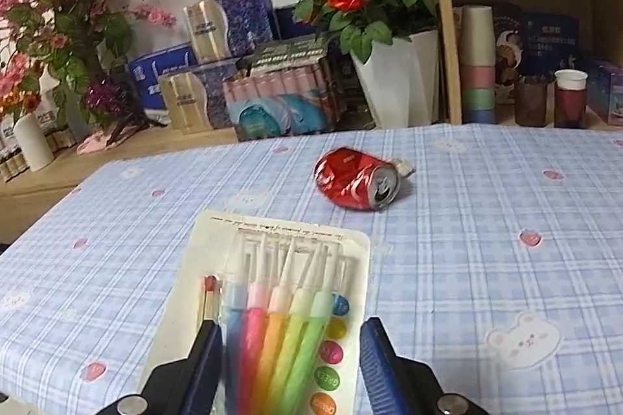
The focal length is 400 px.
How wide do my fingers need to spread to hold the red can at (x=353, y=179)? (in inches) 4.2 in
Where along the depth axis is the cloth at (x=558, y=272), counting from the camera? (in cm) 31.9 cm
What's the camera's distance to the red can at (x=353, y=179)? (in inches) 17.8 in
